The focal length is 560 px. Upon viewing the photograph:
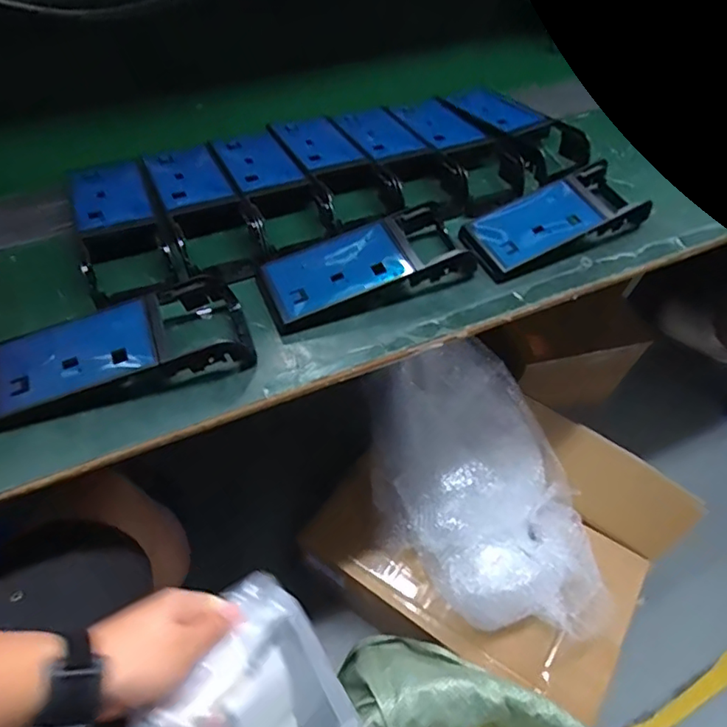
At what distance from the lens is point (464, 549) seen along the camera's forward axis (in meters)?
0.833

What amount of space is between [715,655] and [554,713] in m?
0.686

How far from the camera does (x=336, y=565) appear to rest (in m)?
0.909

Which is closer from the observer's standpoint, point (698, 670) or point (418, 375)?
point (418, 375)

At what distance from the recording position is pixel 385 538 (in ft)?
2.919

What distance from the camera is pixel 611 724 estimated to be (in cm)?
99.7

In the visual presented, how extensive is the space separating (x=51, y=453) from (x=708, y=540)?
1.240m

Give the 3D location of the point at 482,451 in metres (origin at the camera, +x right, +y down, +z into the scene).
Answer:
(0.192, 0.142, 0.904)

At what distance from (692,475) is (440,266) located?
1.005 metres

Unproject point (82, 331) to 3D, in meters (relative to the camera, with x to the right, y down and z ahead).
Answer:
(-0.249, -0.028, 0.495)

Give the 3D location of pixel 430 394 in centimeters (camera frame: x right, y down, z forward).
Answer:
(10.9, 5.1, 90.7)

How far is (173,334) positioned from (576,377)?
0.943m

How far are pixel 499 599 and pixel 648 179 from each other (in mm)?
600

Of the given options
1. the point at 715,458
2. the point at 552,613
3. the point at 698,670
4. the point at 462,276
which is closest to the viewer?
the point at 462,276

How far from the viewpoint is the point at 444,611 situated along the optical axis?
891 millimetres

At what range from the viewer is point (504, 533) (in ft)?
2.811

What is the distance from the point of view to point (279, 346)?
1.742ft

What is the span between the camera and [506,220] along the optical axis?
618mm

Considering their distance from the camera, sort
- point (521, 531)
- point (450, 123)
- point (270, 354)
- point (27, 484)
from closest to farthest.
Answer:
point (27, 484)
point (270, 354)
point (450, 123)
point (521, 531)

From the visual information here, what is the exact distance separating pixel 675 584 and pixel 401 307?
0.981 m

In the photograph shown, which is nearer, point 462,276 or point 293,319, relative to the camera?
point 293,319

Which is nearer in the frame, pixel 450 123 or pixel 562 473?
pixel 450 123

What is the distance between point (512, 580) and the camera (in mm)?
762
